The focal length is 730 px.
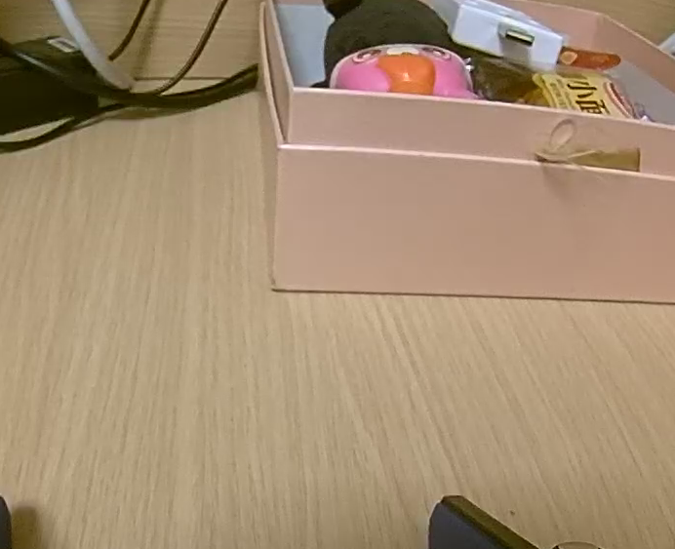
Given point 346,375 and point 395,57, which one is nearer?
point 346,375

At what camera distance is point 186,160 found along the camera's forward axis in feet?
1.038

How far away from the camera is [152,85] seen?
39.4 cm

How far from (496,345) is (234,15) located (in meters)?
0.260

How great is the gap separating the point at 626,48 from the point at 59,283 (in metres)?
0.300

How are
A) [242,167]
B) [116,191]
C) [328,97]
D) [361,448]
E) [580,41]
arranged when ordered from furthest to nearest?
[580,41] > [242,167] > [116,191] > [328,97] > [361,448]

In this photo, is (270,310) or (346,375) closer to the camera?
(346,375)

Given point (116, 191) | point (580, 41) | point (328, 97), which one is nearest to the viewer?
point (328, 97)

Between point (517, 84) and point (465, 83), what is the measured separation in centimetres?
5.2

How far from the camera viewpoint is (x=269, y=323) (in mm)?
224

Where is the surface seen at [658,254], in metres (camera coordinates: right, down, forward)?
(0.116, -0.009, 0.244)

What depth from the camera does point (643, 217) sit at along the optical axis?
0.772ft

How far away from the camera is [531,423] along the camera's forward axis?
0.198m

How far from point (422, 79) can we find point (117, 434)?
14.3 centimetres

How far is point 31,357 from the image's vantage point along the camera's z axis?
0.199 meters

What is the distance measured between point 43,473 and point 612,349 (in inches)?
7.06

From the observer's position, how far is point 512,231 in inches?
9.18

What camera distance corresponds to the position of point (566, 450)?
0.191m

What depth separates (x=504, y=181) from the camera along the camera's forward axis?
0.223 meters

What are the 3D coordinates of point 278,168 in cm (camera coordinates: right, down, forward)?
(-1.7, -3.1, 21.3)

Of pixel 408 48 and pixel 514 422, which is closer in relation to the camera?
pixel 514 422

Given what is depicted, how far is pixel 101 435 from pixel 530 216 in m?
0.146

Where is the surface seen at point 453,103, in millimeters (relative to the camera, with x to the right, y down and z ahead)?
(35, -50, 209)
